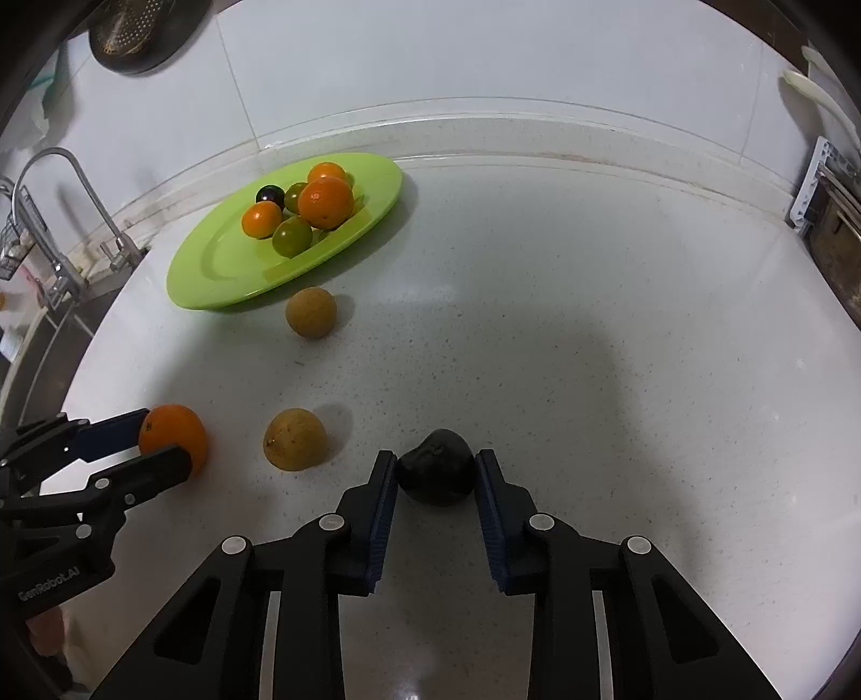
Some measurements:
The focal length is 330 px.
Wider than 0.5 inches? I mean the dark fruit at (437, 467). Write 1 for yes and 0 for no.

1

